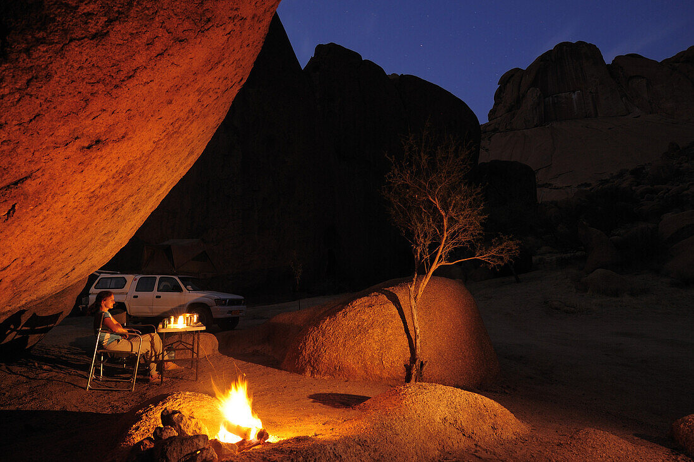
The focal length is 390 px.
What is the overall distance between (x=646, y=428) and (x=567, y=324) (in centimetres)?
991

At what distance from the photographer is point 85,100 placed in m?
2.43

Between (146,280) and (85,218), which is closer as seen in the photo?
(85,218)

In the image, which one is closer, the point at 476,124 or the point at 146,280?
the point at 146,280

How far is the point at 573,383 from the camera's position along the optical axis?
788 cm

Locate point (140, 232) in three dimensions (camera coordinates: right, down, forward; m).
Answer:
(-11.84, 0.09, 22.30)

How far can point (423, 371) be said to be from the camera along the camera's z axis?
694cm

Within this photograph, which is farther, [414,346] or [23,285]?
[414,346]

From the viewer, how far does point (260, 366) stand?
8.44m

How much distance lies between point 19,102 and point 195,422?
2.87 meters

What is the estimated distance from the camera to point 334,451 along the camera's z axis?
3.21m

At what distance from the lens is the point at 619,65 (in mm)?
72875

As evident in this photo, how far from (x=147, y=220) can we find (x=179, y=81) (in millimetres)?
21879

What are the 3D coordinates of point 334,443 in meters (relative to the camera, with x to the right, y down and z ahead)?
(-0.11, 1.81, 3.33)

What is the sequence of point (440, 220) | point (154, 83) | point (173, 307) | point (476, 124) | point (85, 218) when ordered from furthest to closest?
point (476, 124) → point (173, 307) → point (440, 220) → point (85, 218) → point (154, 83)

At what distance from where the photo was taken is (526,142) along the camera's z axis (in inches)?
2803

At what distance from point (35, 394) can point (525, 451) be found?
7.30m

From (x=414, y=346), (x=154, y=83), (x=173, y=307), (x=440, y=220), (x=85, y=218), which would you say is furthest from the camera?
(x=173, y=307)

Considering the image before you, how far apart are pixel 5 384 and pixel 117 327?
2.31 m

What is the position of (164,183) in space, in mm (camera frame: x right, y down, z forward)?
(-2446, -640, 5230)

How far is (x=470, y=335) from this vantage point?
756cm

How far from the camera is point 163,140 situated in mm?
3682

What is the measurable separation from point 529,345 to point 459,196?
559 cm
